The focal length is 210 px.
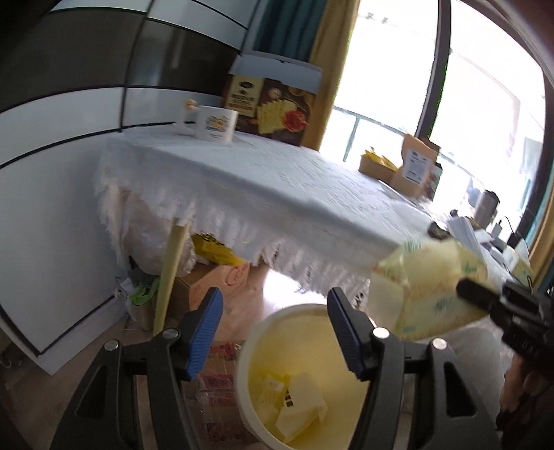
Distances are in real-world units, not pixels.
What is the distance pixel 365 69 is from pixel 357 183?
2.356 meters

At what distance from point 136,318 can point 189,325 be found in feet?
2.612

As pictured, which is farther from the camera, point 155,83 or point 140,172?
point 155,83

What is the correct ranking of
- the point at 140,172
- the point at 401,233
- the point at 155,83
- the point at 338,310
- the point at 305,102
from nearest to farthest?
the point at 338,310 → the point at 401,233 → the point at 140,172 → the point at 155,83 → the point at 305,102

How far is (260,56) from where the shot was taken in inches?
24.90

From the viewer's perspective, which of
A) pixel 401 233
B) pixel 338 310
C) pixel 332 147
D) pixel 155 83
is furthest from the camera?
pixel 332 147

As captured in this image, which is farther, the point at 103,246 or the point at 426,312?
the point at 103,246

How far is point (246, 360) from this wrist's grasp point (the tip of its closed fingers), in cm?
12.9

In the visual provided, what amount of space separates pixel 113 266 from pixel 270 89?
84.8 centimetres

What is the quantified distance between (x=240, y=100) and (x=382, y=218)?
0.648 meters

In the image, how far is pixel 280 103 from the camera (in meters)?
0.650

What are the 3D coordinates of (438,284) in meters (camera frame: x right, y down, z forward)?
(0.130, 0.038, 0.127)

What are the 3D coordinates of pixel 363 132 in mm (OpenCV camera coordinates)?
(1016, -1179, 2051)

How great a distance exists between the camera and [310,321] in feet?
0.992

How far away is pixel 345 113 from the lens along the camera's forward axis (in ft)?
6.721

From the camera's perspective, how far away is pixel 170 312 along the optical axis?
2.463 feet

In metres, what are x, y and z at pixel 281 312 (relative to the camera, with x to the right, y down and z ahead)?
(0.010, 0.102, 0.275)

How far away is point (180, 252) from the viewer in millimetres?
527

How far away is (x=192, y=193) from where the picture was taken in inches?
12.35

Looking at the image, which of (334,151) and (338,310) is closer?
(338,310)

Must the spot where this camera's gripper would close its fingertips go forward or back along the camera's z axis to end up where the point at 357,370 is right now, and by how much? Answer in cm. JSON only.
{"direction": "back", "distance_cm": 6.7}

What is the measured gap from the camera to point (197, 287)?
665 millimetres

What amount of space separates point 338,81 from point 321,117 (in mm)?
174

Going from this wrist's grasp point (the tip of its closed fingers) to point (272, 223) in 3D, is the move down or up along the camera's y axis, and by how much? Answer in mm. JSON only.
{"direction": "up", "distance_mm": 52}

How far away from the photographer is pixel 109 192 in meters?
0.409

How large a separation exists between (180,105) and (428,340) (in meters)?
0.877

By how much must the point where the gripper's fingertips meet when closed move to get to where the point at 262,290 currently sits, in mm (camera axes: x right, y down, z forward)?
(-56, 252, 970)
